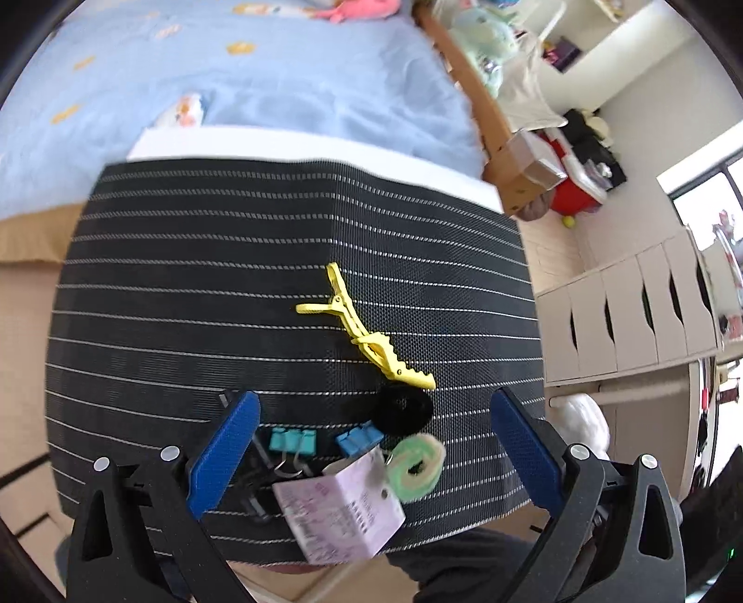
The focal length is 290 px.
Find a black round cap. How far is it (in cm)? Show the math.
Position in the image: (402, 410)
Endpoints: (374, 403), (430, 420)
Size in pixels = √((430 − 374)² + (420 − 403)²) = 59 px
Actual size ≈ 3.6 cm
Distance from the camera = focal length × actual size / size in pixels = 290 × 3.6 / 59 = 17.7 cm
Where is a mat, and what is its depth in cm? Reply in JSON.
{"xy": [185, 302], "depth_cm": 15.1}
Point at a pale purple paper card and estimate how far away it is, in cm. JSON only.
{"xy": [338, 510], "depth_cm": 13.2}
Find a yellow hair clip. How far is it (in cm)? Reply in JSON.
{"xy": [381, 345], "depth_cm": 17.3}
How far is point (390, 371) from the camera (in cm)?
17.5
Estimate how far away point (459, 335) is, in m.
0.21
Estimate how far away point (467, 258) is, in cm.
23.9
